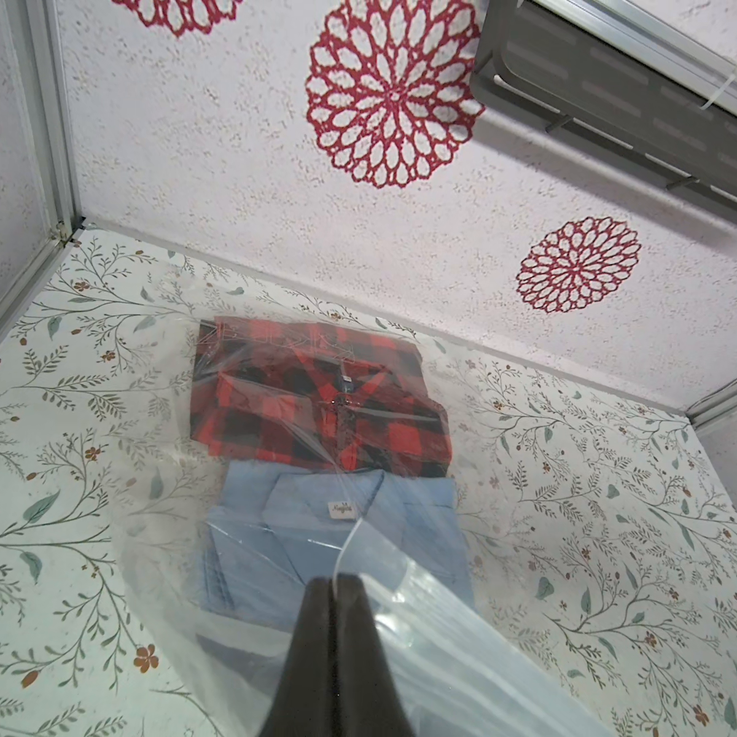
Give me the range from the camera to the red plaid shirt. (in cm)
About 50 cm

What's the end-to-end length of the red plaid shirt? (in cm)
About 32 cm

